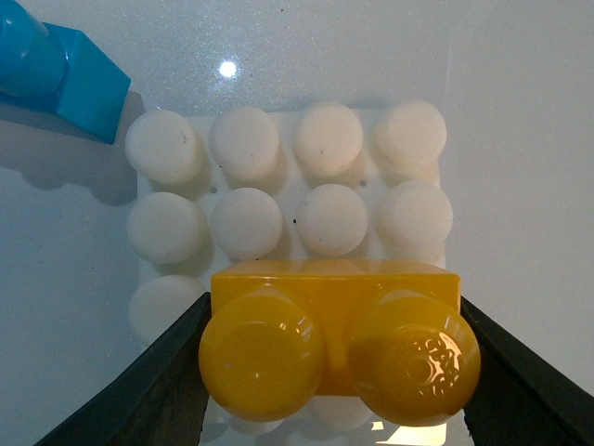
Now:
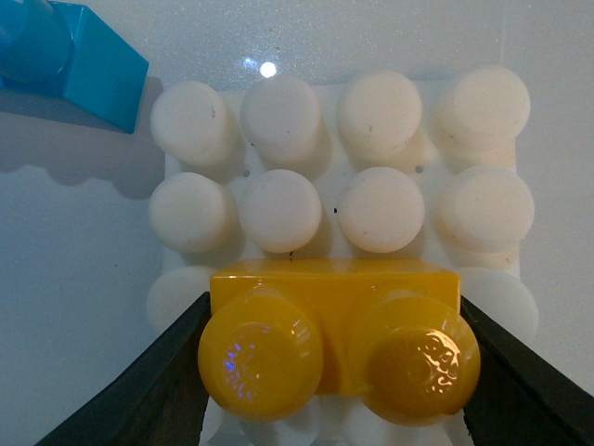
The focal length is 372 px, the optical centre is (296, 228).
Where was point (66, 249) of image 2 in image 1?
[39, 249]
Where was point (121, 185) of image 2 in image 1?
[98, 191]
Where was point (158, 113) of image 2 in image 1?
[142, 132]
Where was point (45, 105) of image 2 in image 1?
[33, 116]
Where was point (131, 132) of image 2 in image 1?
[111, 143]
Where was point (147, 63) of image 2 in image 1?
[129, 80]
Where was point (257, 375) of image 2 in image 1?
moved
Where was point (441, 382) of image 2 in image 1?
moved
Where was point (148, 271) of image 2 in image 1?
[121, 273]
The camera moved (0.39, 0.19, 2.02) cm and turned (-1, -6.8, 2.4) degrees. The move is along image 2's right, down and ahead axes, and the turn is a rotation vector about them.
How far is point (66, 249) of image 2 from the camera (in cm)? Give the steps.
Same point in image 1: (39, 249)
Lens distortion: small
Without the rotation = (39, 249) rotated by (1, 6.8, -2.4) degrees = (101, 250)
Parallax in x = 101 - 66 = 35 px
Pixels from centre = 101 - 296 = -195 px
Depth = (focal length * move right - pixels from centre * move ahead) / parallax = (372 * 0.39 - (-195) * 2.02) / 35 = (145.08 - (-393.9)) / 35 = 538.98 / 35 = 15.4 cm
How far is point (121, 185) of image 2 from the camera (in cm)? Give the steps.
Same point in image 1: (98, 191)
Lens distortion: small
Without the rotation = (98, 191) rotated by (1, 6.8, -2.4) degrees = (150, 194)
Parallax in x = 150 - 121 = 29 px
Pixels from centre = 150 - 296 = -146 px
Depth = (focal length * move right - pixels from centre * move ahead) / parallax = (372 * 0.39 - (-146) * 2.02) / 29 = (145.08 - (-294.92)) / 29 = 440 / 29 = 15.2 cm
